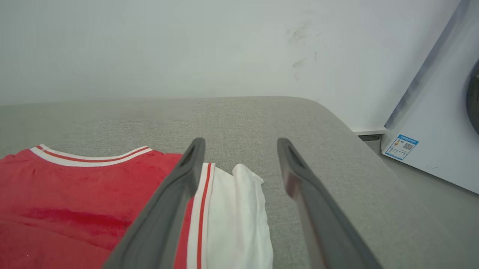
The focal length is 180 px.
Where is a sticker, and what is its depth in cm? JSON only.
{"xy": [401, 147], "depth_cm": 73.2}
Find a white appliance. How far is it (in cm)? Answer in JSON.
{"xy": [441, 123], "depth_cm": 61.5}
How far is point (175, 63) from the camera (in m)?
0.53
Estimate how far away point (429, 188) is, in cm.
67.7
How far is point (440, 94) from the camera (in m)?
0.58
